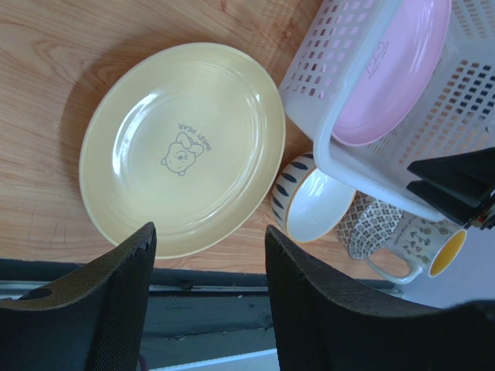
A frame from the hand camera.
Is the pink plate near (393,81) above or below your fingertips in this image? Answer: In the image, the pink plate near (393,81) is above the fingertips.
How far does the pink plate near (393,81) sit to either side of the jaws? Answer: 23.3 cm to the right.
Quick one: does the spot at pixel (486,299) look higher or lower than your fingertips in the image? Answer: The spot at pixel (486,299) is lower in the image.
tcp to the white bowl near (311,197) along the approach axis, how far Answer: 17.2 cm from the fingertips.
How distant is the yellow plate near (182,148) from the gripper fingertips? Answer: About 17.1 cm straight-line.
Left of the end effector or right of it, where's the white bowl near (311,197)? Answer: Right, judging by the image.
